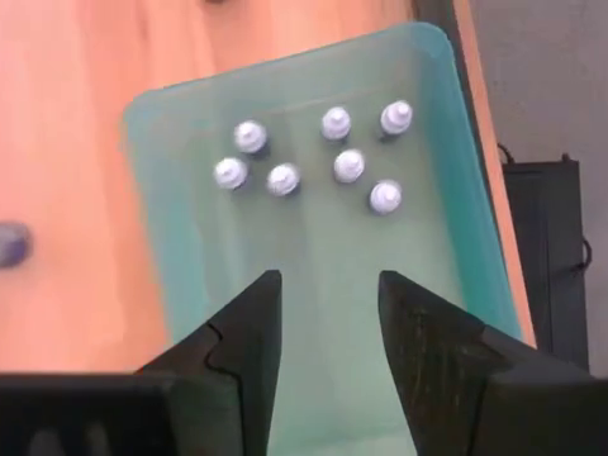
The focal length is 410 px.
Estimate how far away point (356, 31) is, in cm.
28.7
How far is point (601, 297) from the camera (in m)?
1.058
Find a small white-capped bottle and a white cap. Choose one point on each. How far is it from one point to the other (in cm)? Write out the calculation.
Small white-capped bottle: at (229, 172), depth ≈ 24.9 cm
White cap: at (348, 165), depth ≈ 24.5 cm
Difference in the image plane ≈ 7.1 cm
Depth difference = 24.9 - 24.5 = 0.4 cm
Straight-line distance = √(difference in the image plane² + depth difference²) = √(7.1² + 0.4²) = 7.1 cm
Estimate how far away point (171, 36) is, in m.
0.298
